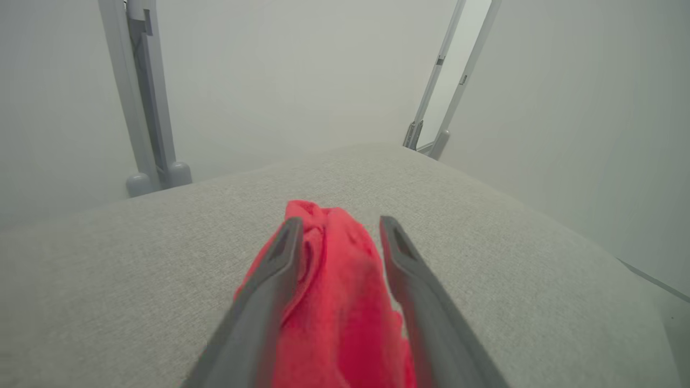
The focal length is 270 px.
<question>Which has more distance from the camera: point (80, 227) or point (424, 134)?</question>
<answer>Point (424, 134).</answer>
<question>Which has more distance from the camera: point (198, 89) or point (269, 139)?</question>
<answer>Point (269, 139).</answer>
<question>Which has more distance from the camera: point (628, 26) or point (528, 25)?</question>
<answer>Point (528, 25).</answer>
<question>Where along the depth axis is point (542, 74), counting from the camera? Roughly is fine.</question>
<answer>~81 cm.</answer>
